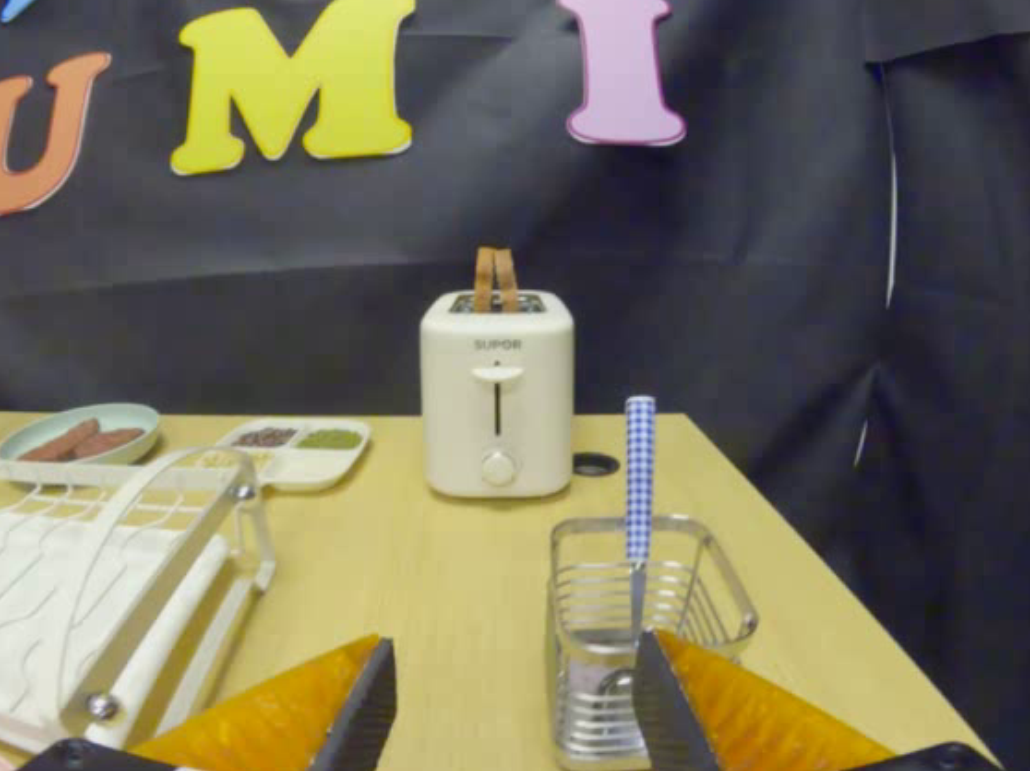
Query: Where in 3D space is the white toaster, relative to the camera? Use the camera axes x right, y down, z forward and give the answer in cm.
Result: (-2.1, -4.9, 43.6)
